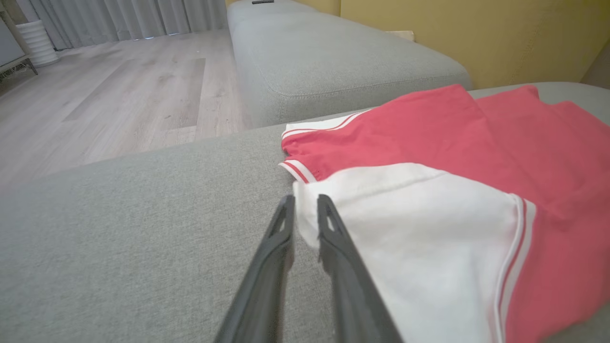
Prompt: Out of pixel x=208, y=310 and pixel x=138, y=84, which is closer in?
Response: pixel x=208, y=310

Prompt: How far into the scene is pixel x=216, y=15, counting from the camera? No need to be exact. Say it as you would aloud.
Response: two hundred ninety-three centimetres

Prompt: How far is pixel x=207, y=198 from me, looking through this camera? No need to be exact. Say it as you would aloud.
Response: twenty-one centimetres

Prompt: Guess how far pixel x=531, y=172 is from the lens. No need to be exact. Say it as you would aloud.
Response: twenty centimetres

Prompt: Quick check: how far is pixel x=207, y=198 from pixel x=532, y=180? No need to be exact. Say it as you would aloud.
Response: twenty-eight centimetres

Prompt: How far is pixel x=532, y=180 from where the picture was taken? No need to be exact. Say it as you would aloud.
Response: nineteen centimetres

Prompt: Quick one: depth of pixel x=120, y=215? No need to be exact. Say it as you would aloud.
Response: twenty centimetres

